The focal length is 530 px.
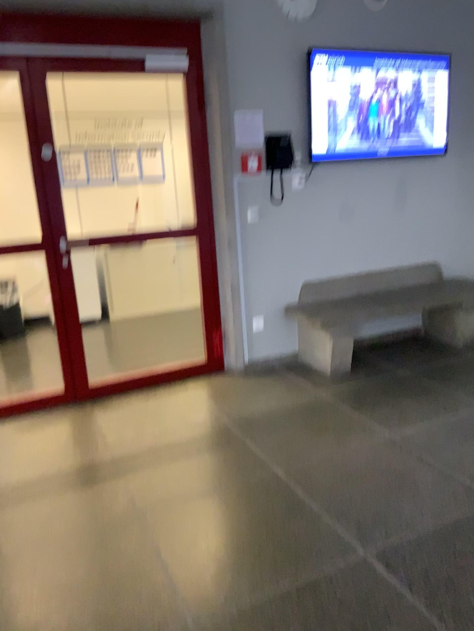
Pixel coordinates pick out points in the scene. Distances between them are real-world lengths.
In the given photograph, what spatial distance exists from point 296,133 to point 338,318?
1341 mm

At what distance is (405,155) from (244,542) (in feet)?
10.5

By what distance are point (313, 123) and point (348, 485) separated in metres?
2.49

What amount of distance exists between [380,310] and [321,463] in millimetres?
1516

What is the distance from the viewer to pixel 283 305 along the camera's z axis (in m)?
3.97

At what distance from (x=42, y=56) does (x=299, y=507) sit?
2816 mm

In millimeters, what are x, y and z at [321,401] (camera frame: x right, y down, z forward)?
(525, 576, 3254)

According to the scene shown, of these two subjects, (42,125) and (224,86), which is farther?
(224,86)

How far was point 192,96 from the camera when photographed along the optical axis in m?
3.48

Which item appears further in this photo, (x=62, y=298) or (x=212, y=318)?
(x=212, y=318)

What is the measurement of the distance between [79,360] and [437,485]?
2.31m

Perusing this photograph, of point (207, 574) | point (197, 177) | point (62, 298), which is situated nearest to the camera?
point (207, 574)

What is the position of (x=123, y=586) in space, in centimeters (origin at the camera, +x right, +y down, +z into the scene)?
(-40, 98, 185)

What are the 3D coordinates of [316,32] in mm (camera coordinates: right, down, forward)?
(554, -1916, 3646)

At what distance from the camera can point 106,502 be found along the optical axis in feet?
7.67

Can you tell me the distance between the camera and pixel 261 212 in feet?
12.3

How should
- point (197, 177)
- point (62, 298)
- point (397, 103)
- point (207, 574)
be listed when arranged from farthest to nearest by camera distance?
point (397, 103) → point (197, 177) → point (62, 298) → point (207, 574)

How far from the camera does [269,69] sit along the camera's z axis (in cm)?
356

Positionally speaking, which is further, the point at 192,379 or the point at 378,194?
the point at 378,194

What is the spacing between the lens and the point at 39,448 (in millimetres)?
2848

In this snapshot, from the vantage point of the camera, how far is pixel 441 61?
403 cm

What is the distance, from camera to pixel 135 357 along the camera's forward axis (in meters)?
4.32

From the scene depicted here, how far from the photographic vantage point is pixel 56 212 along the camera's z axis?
331 cm
